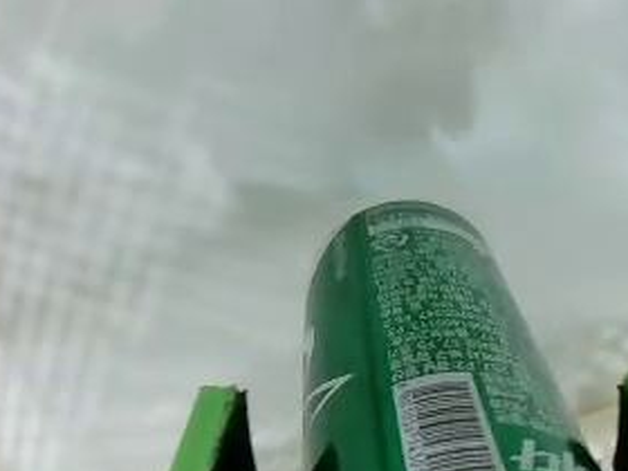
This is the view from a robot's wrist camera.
Input: Camera-wise, the point at (54, 108) or the green can at (438, 404), which is closer?
Output: green can at (438, 404)
Input: how far away is the point at (330, 90) from the camera in this shot
Give it in centimeters. No need to be exact.
Output: 21
Input: Estimate depth: the point at (155, 279). Give it in centimeters. No need to be exact.
Output: 23
Input: Is the point at (128, 319) at less than 30 cm from the camera?
Output: yes
Input: depth from camera for the point at (229, 126)
Give it in centimeters. No need to be exact.
Output: 21
Input: Depth reading at the point at (268, 52), in centimeters? No need to be exact.
Output: 20
Input: Depth reading at the point at (525, 108), in centimeters? No need to be exact.
Output: 21
